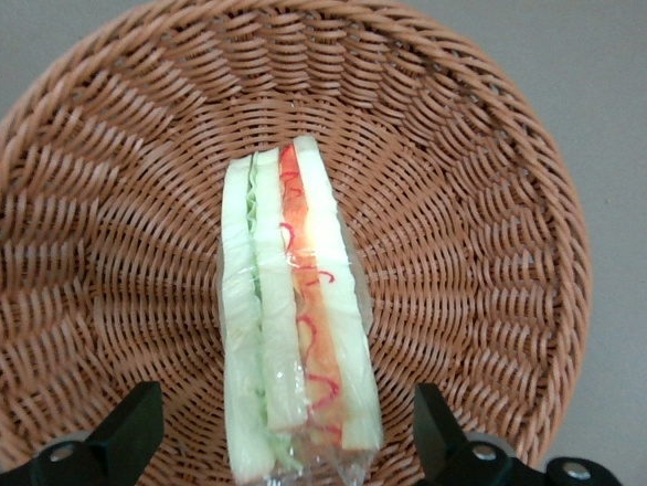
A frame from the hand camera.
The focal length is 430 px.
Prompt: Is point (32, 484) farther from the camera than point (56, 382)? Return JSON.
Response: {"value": false}

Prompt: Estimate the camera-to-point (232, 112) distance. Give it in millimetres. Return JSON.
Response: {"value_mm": 233}

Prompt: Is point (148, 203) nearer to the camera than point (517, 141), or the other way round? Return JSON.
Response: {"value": "point (517, 141)"}

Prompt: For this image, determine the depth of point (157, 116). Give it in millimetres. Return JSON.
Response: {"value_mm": 222}

